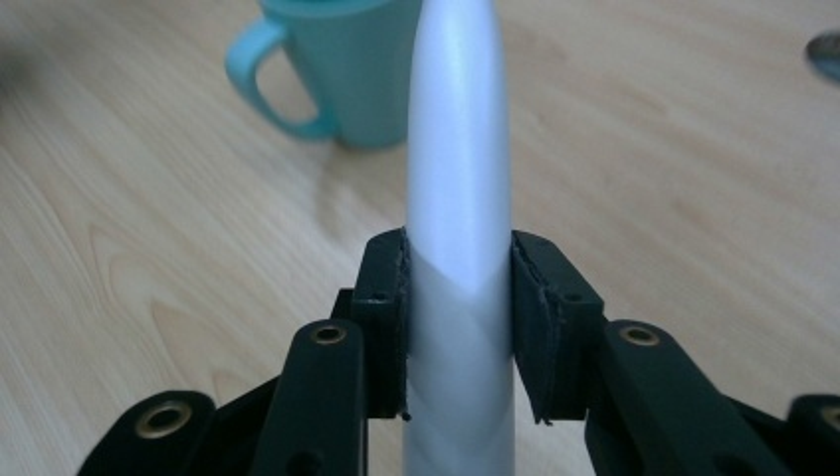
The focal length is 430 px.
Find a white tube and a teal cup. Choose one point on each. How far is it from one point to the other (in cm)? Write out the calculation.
White tube: at (458, 429), depth ≈ 9.0 cm
Teal cup: at (345, 38), depth ≈ 18.1 cm
Difference across the image ≈ 13.1 cm
Depth difference = 18.1 − 9.0 = 9.1 cm
Total distance = √(difference across the image² + depth difference²) = √(13.1² + 9.1²) = 16.0 cm
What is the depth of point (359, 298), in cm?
7.6
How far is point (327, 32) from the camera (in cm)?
17.7
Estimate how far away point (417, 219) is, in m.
0.099
